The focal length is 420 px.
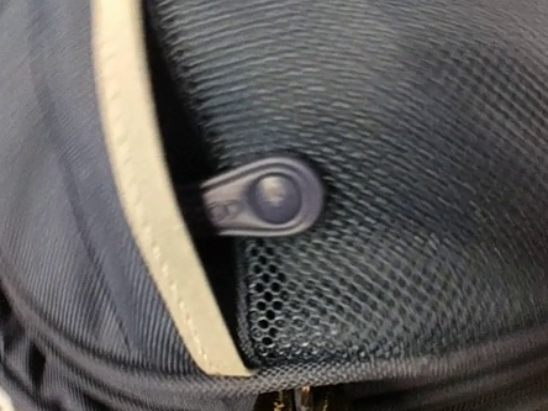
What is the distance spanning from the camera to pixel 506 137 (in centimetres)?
8.3

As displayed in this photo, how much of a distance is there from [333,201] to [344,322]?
1.00 inches

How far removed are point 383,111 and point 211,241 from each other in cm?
4.4

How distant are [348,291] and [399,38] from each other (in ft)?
0.18

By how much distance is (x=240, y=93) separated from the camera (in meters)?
0.09

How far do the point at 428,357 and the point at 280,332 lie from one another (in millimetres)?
32

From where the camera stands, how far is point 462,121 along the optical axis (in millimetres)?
83

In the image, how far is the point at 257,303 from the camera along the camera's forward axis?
87 millimetres

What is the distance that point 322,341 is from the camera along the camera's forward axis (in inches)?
3.35

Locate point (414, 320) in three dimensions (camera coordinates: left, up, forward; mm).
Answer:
(-29, -25, 84)

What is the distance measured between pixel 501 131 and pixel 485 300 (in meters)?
0.04

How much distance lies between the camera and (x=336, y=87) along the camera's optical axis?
83mm

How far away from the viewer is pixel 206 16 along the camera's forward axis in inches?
3.41

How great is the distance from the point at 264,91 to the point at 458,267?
0.183 ft

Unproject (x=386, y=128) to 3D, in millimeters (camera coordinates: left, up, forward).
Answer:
(-23, 16, 83)

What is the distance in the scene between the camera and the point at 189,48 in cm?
8.7

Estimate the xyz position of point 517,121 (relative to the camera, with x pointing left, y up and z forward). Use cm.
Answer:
(-5.5, 1.8, 8.2)

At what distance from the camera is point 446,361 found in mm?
84
